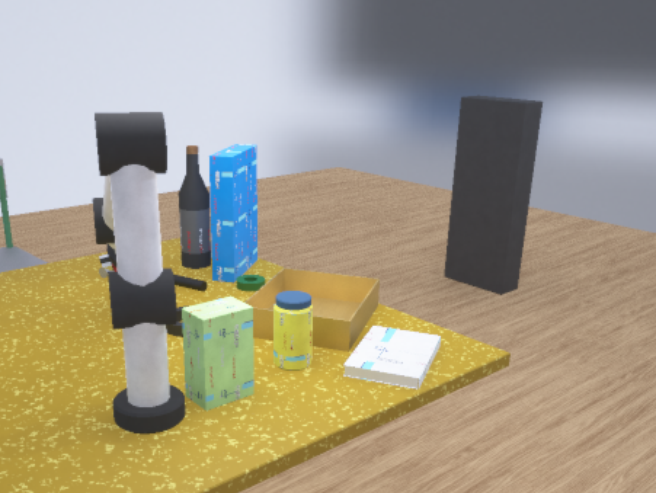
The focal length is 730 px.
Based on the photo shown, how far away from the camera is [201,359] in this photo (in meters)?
1.122

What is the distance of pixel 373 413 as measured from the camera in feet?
3.782

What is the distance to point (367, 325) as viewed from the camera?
151.4cm

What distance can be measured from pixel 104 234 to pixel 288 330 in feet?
1.243

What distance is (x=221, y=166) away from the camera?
1.672 metres

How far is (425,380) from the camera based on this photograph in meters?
1.275

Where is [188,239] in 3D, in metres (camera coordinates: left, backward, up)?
(0.351, -1.819, 0.017)

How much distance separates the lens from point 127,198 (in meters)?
1.002

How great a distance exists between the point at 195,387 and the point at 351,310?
512 millimetres

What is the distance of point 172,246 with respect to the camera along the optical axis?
202.5 cm

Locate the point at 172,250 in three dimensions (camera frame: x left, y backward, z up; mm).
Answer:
(427, -1984, -13)

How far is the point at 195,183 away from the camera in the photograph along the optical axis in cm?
179.3

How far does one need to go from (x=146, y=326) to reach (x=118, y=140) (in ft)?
0.870

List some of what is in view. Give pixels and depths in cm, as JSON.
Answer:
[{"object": "book", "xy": [393, 357], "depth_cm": 131.3}, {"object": "bottle", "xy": [194, 215], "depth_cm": 180.1}, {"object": "box", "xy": [233, 211], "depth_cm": 169.8}]
